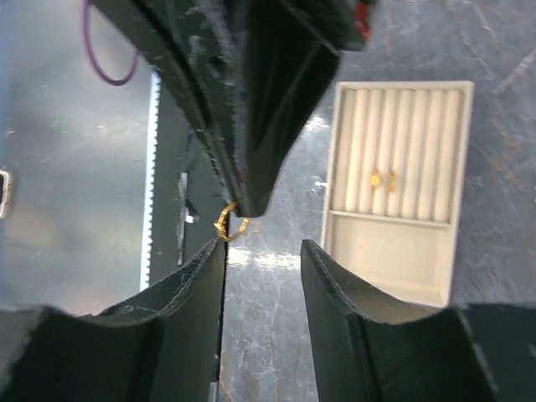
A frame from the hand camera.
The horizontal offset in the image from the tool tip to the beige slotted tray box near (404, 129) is 153 mm right.
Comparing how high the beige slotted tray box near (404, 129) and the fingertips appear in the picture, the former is higher.
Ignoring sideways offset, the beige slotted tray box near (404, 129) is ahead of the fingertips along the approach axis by 206 mm.
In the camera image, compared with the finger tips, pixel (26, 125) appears higher.
